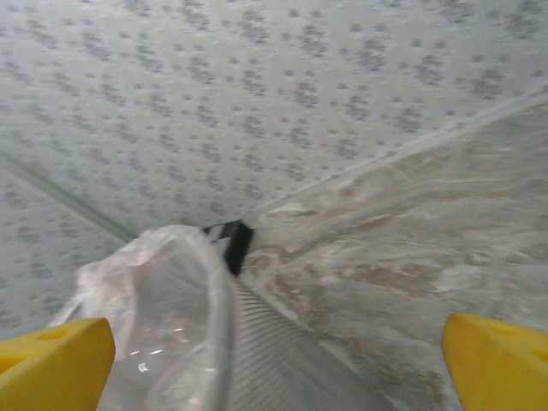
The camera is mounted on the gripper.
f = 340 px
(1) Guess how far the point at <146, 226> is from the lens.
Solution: 91.0 centimeters.
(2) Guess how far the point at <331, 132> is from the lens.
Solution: 58.5 centimeters.
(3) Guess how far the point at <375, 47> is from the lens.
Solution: 46.7 centimeters.
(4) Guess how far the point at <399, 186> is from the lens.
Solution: 51.8 centimeters.
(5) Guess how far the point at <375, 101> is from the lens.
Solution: 52.8 centimeters.
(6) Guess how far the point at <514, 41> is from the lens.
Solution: 43.2 centimeters.
